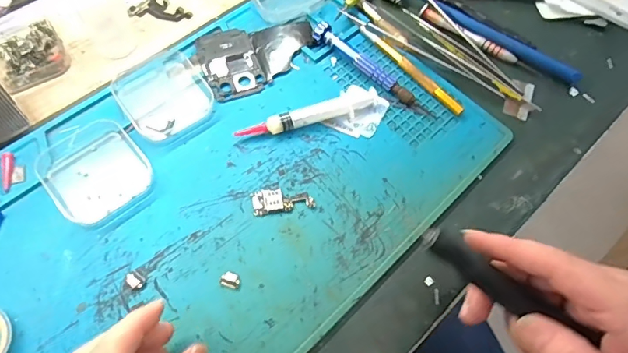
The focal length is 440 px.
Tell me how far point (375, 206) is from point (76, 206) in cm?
20.7

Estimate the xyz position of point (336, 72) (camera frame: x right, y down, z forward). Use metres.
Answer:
(0.019, -0.088, 0.372)

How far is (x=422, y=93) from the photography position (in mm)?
367

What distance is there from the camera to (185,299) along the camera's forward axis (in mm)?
283

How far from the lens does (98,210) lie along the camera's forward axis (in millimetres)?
303

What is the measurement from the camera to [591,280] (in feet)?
0.728

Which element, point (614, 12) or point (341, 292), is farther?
point (614, 12)

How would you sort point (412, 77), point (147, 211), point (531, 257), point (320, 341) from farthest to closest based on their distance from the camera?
point (412, 77), point (147, 211), point (320, 341), point (531, 257)

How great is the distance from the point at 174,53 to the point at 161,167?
10.4 centimetres

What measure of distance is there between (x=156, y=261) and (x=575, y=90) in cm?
36.3

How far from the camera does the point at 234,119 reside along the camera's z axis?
1.130 ft

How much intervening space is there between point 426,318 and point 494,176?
123 millimetres

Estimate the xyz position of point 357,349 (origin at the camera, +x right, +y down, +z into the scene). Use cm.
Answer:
(2.7, 10.8, 27.8)

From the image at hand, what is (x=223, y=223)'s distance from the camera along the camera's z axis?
1.008 ft

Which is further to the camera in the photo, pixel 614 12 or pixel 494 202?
pixel 614 12

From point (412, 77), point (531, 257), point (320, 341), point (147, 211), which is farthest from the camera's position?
point (412, 77)

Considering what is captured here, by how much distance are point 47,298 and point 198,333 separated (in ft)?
0.324

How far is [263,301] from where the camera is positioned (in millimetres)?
286

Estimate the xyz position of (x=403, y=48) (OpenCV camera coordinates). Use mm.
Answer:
(76, -109, 374)

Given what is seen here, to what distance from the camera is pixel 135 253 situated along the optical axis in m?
0.293

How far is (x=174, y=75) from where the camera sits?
0.355m

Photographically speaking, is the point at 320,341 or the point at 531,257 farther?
the point at 320,341

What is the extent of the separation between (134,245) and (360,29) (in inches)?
10.00
